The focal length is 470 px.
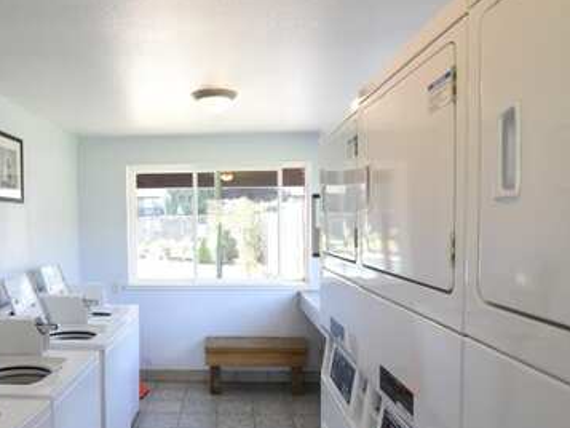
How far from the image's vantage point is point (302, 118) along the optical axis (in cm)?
417

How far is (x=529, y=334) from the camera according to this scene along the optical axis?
759 millimetres

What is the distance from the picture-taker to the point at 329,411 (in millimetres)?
2026

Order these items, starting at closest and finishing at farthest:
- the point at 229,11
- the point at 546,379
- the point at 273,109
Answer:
the point at 546,379 < the point at 229,11 < the point at 273,109

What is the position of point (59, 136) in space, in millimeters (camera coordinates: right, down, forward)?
(-2056, -710, 4012)

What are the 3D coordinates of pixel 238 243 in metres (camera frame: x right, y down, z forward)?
(-0.50, 0.31, 4.78)

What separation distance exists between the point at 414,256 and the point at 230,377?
3902mm

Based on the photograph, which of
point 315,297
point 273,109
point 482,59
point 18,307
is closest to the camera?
point 482,59

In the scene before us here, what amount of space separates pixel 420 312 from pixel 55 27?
6.09 ft

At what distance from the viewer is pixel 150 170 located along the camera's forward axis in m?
4.70

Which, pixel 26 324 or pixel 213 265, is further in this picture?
pixel 213 265

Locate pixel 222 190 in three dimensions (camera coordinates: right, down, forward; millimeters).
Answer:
(-661, -229, 4771)

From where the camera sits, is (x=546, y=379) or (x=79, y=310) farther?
(x=79, y=310)

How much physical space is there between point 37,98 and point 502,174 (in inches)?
122

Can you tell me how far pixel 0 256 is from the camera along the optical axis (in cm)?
280

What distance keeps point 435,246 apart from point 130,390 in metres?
2.73

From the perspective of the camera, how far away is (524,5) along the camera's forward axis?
31.5 inches

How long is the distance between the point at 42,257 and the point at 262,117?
2172mm

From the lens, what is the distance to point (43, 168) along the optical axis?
362 cm

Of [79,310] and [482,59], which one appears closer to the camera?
[482,59]

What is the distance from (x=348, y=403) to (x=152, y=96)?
7.68ft

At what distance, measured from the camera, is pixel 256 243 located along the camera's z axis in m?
4.80

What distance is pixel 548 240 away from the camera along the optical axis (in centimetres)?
73
